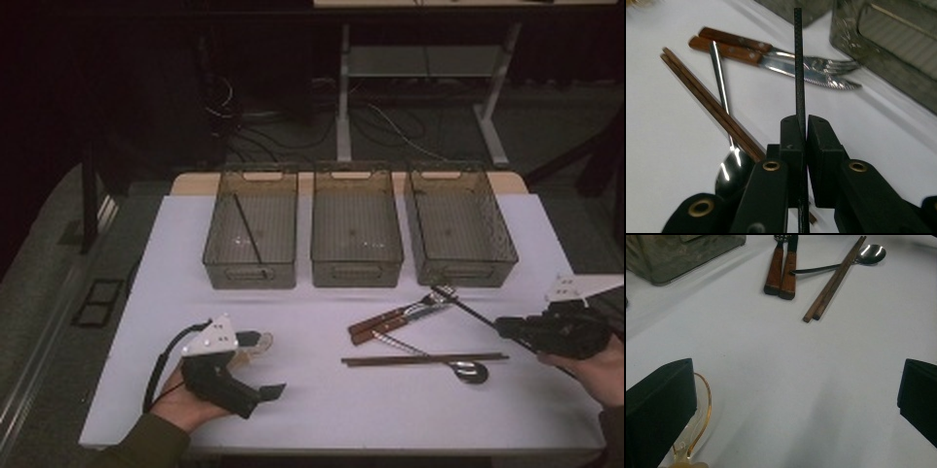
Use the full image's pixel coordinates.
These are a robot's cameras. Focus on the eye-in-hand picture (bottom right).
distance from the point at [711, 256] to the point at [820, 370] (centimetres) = 18.6
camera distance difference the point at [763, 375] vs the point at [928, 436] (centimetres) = 8.4
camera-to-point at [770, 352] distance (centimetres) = 17.5
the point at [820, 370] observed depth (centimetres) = 17.2
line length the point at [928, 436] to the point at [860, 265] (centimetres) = 28.8
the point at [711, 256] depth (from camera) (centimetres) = 24.6
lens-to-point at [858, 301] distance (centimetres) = 24.7
